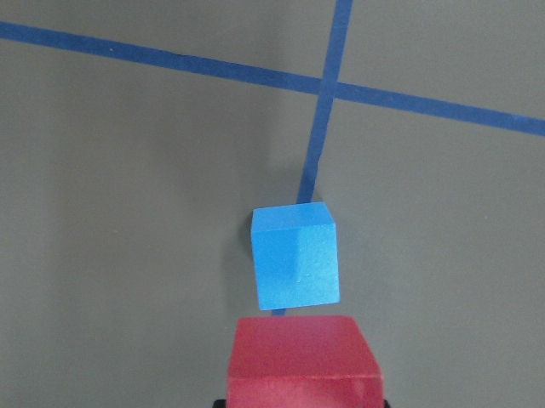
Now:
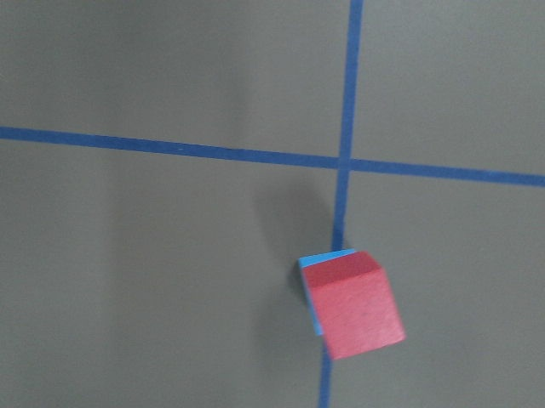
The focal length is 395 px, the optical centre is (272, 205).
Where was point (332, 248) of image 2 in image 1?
[298, 199]
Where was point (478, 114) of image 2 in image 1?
[512, 36]
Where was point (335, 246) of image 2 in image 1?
[302, 196]
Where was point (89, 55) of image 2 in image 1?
out of view
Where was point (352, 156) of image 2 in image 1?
[339, 79]
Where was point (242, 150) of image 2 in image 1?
[193, 58]
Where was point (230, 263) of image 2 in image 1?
[172, 206]
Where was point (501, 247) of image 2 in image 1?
[513, 215]
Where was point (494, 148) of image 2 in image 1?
[526, 85]
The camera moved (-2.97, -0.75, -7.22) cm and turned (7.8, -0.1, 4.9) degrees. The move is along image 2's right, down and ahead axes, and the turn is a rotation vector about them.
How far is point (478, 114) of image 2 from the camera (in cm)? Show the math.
Match in image 1: (512, 36)
Lens distortion: small
With the camera's turn undone = (512, 36) rotated by (-7.8, 0.1, -4.9) degrees = (489, 78)
Parallax in y = 78 - 114 = -36 px
Pixels from centre = 78 - 205 = -127 px
Depth = (focal length × move down - pixels from centre × move ahead) / parallax = (395 × (-0.75) - (-127) × (-7.22)) / (-36) = (-296.25 - 916.94) / (-36) = -1213.19 / (-36) = 33.7 cm
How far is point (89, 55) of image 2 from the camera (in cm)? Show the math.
Match in image 1: out of view, so can't triangulate
Depth by eye ≈ 31.7 cm
